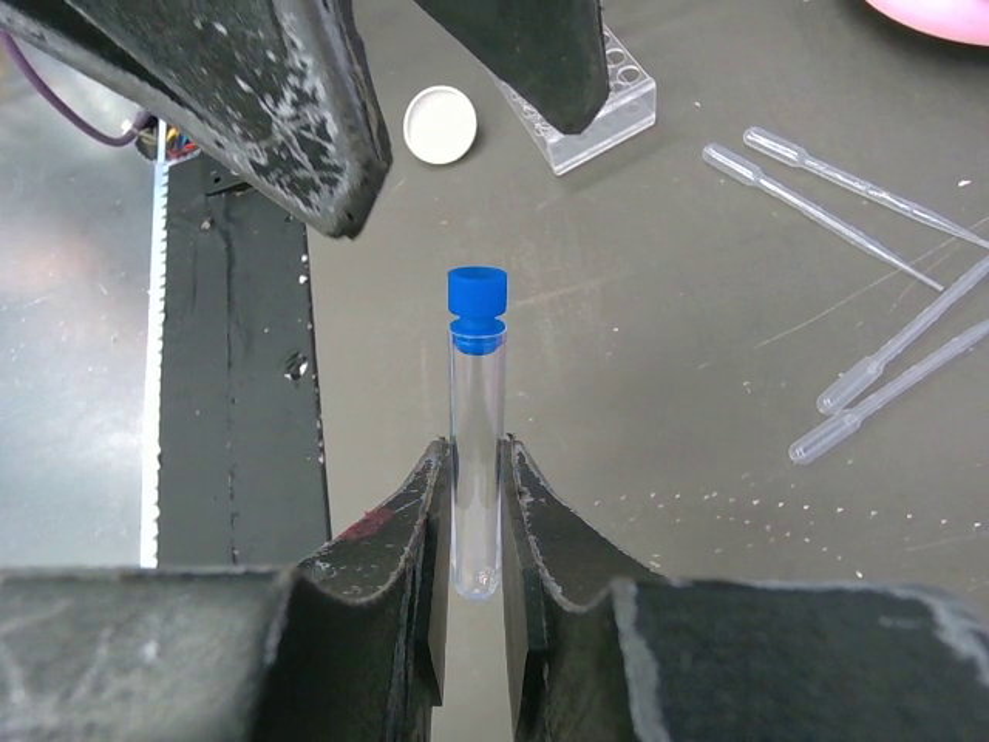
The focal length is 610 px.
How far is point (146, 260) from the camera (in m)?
0.46
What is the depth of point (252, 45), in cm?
6.5
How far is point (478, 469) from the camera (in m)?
0.14
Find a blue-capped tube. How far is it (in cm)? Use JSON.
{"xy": [479, 289], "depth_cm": 12.2}
